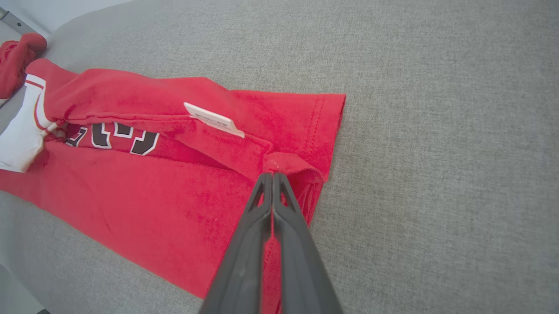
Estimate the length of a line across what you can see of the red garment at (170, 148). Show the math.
Actual span: about 14.1 cm
Edges: (155, 273), (179, 78)
Span in the image = sqrt((179 - 155)^2 + (273 - 78)^2) = 196 px
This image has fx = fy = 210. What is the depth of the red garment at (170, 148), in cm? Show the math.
Distance = focal length * actual span / span in the image = 210 * 14.1 / 196 = 15.1 cm
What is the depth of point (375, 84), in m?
0.143
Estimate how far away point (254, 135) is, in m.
0.137
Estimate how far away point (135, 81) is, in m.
0.170
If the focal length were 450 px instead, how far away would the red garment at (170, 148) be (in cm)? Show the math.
Distance = focal length * actual span / span in the image = 450 * 14.1 / 196 = 32.4 cm
